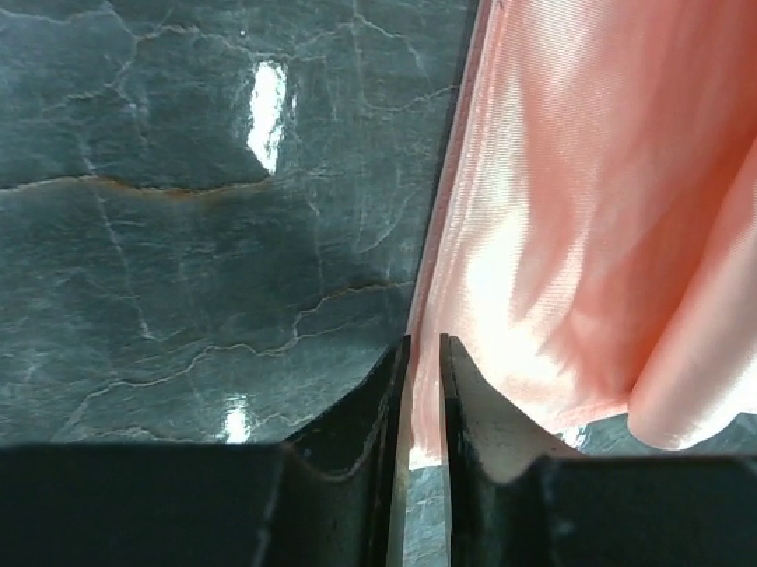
The shiny napkin at (605, 195) within 3 cm of the fingers' ends?
No
